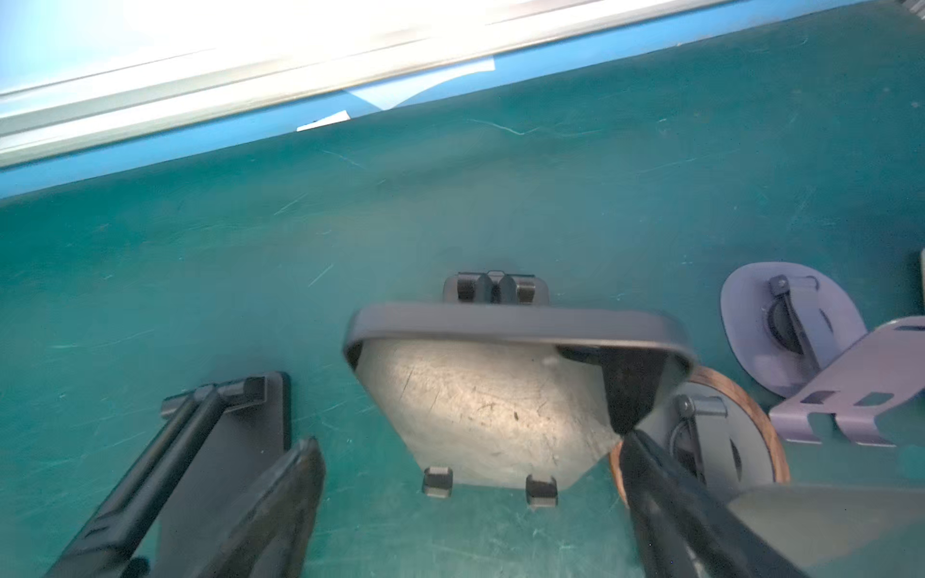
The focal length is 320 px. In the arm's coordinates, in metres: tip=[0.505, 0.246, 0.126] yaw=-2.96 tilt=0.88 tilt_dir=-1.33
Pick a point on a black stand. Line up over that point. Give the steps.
Black stand: pixel (220, 440)
Spot straight below the gripper: (474, 447)
Offset right in the picture ≈ -0.152 m
Offset up in the picture ≈ 0.002 m
Picture right, in the arm's axes = (cos(yaw), sin(yaw)) = (cos(-2.96), sin(-2.96)) = (-0.984, -0.181)
Picture up, in the arm's axes = (-sin(yaw), cos(yaw)) = (0.181, -0.984)
Move = offset right * picture right + offset up * picture up = -0.152 * (-0.984, -0.181) + 0.002 * (0.181, -0.984) = (0.150, 0.026) m
Target = tip + move = (0.505, 0.246) + (0.150, 0.026) = (0.655, 0.272) m
Distance to move = sqrt(0.150^2 + 0.026^2) = 0.152 m
Lined up already (within 0.02 m)? 0.152 >= 0.02, so no
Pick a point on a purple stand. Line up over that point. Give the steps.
Purple stand: pixel (800, 341)
Spot straight below the gripper: (474, 447)
Offset right in the picture ≈ 0.196 m
Offset up in the picture ≈ 0.055 m
Picture right, in the arm's axes = (cos(yaw), sin(yaw)) = (cos(-2.96), sin(-2.96)) = (-0.984, -0.181)
Picture up, in the arm's axes = (-sin(yaw), cos(yaw)) = (0.181, -0.984)
Move = offset right * picture right + offset up * picture up = 0.196 * (-0.984, -0.181) + 0.055 * (0.181, -0.984) = (-0.183, -0.090) m
Target = tip + move = (0.505, 0.246) + (-0.183, -0.090) = (0.322, 0.156) m
Distance to move = sqrt((-0.183)^2 + (-0.090)^2) = 0.204 m
Lined up already (within 0.02 m)? 0.204 >= 0.02, so no
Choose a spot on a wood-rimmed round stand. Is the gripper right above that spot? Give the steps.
Wood-rimmed round stand: pixel (726, 451)
Spot straight below the gripper: (474, 447)
Offset right in the picture ≈ 0.130 m
Offset up in the picture ≈ 0.000 m
Picture right, in the arm's axes = (cos(yaw), sin(yaw)) = (cos(-2.96), sin(-2.96)) = (-0.984, -0.181)
Picture up, in the arm's axes = (-sin(yaw), cos(yaw)) = (0.181, -0.984)
Move = offset right * picture right + offset up * picture up = 0.130 * (-0.984, -0.181) + 0.000 * (0.181, -0.984) = (-0.128, -0.024) m
Target = tip + move = (0.505, 0.246) + (-0.128, -0.024) = (0.377, 0.222) m
Distance to move = sqrt((-0.128)^2 + (-0.024)^2) = 0.130 m
Lined up (within 0.02 m)? 0.130 >= 0.02, so no
